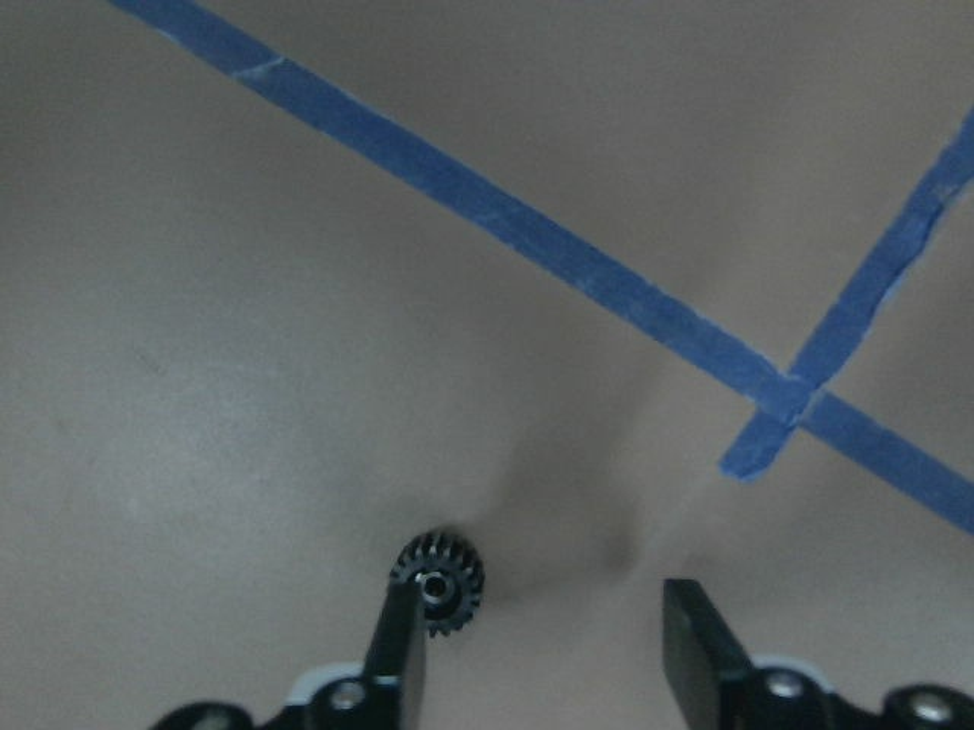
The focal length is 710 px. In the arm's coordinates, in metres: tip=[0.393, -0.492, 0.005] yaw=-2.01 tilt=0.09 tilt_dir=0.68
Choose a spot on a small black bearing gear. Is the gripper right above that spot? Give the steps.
Small black bearing gear: pixel (442, 561)
Where the gripper would land: (542, 600)
Error right in the image: about -0.023 m
Error up in the image: about 0.014 m
Image right, in the arm's axes = (cos(yaw), sin(yaw)) = (cos(-2.01), sin(-2.01)) = (-0.425, -0.905)
Image up, in the arm's axes = (-sin(yaw), cos(yaw)) = (0.905, -0.425)
Move = error right * image right + error up * image up = -0.023 * (-0.425, -0.905) + 0.014 * (0.905, -0.425) = (0.022, 0.015) m
Goal = tip + move = (0.393, -0.492) + (0.022, 0.015) = (0.415, -0.477) m
Length of the move = sqrt(0.022^2 + 0.015^2) = 0.027 m
Lined up (within 0.02 m)? 0.027 >= 0.02, so no
